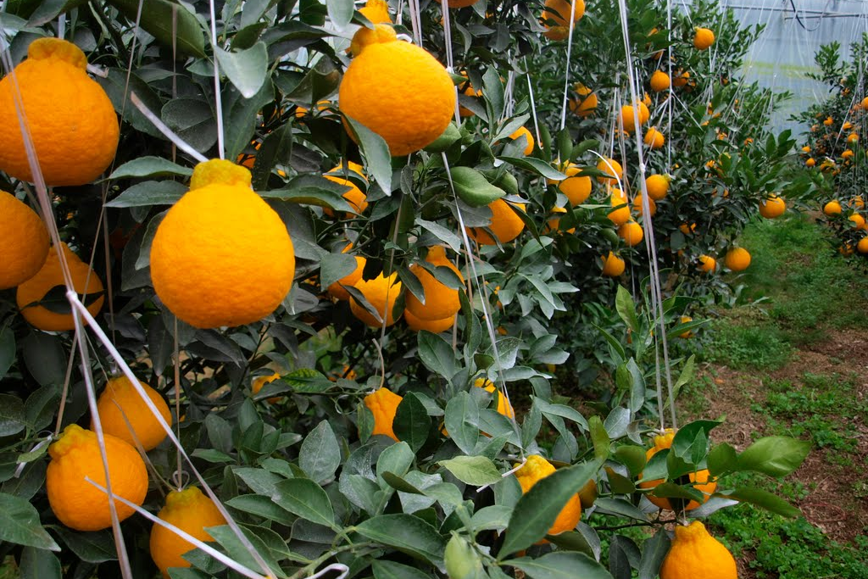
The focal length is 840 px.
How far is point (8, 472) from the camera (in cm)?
68.5
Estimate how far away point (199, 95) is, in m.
0.670
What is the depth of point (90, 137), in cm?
60.3
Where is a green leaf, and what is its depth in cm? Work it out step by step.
Position in the image: (544, 505)
Edge pixels: (499, 555), (594, 460)
Span in pixels = sqrt((594 - 499)^2 + (555 - 460)^2) = 134 px
Real span ≈ 8.8 cm
Distance from the camera = focal length * real span / span in pixels = 840 * 8.8 / 134 = 55.2 cm
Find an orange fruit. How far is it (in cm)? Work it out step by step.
Position in the image: (222, 252)
Edge pixels: (219, 159), (224, 325)
Span in pixels = sqrt((224 - 219)^2 + (325 - 159)^2) = 166 px
Real span ≈ 10.4 cm
Distance from the camera = focal length * real span / span in pixels = 840 * 10.4 / 166 = 52.6 cm
